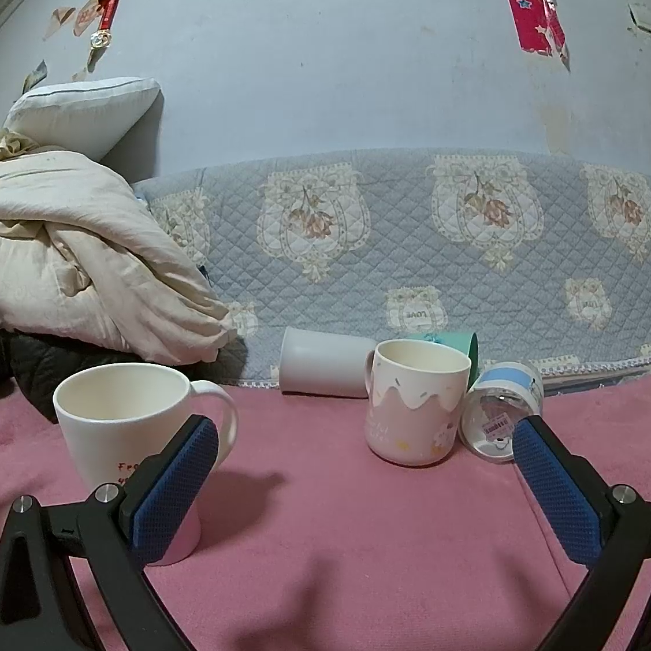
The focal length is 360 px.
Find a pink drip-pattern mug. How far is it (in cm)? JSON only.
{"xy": [415, 402], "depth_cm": 26.0}
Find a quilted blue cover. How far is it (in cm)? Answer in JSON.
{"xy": [452, 249], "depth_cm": 53.4}
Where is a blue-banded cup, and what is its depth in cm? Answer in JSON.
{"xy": [501, 413], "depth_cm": 30.0}
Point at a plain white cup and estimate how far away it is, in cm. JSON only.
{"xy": [323, 361], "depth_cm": 39.4}
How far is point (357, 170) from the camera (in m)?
0.558
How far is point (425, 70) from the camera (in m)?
0.578
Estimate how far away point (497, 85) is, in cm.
57.0
